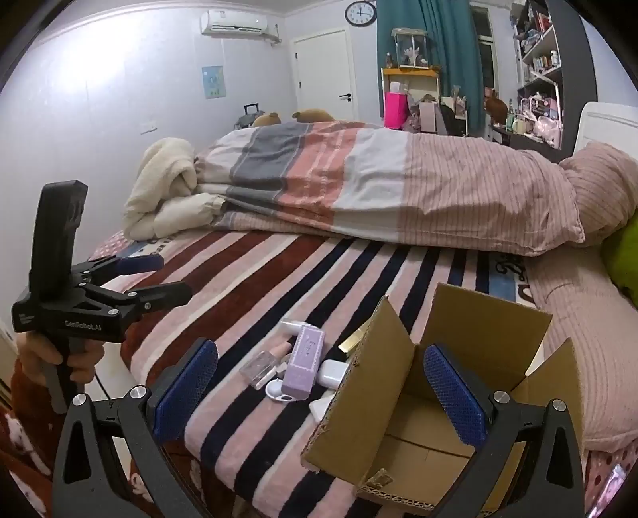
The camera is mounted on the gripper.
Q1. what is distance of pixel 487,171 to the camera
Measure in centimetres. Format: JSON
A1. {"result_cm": 41.4}

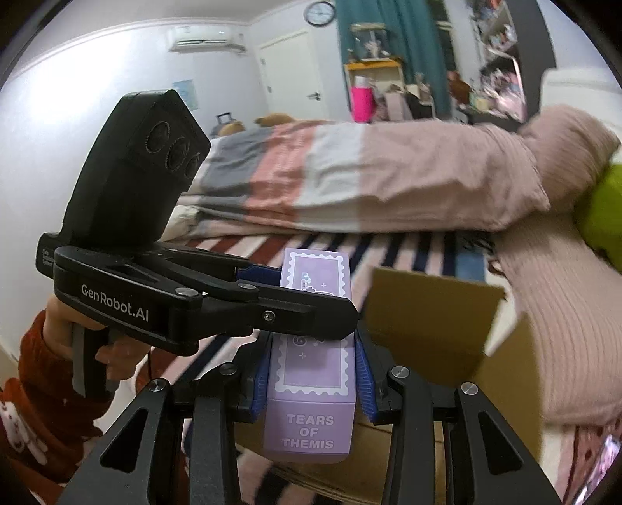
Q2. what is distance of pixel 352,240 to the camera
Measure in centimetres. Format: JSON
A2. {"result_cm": 57.9}

